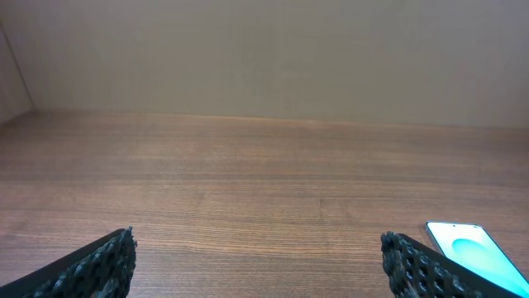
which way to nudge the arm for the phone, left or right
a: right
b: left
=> a
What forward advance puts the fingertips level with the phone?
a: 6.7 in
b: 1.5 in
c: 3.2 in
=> a
